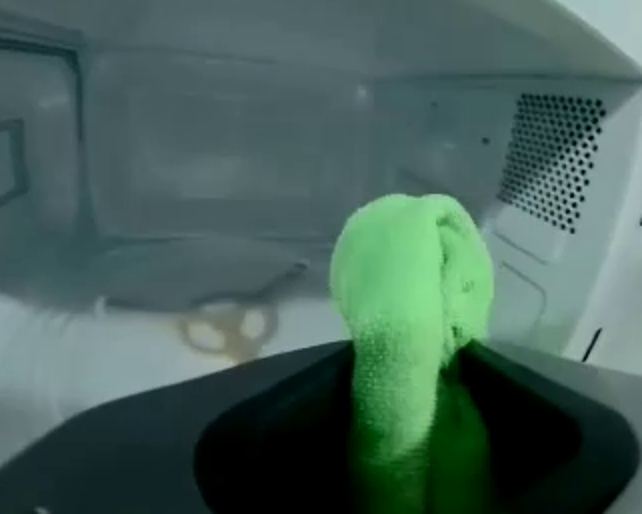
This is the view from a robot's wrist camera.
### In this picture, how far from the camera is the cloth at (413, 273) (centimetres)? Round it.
Somewhere near 9 cm.

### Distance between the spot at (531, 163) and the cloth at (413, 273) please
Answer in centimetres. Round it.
It comes to 8 cm.

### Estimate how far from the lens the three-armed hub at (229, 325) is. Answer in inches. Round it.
Approximately 8 in.

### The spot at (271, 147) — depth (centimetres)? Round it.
I'd say 28 cm.

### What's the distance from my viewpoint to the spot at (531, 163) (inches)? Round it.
I'd estimate 4 in.

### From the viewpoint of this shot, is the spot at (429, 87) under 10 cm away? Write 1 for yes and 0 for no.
0

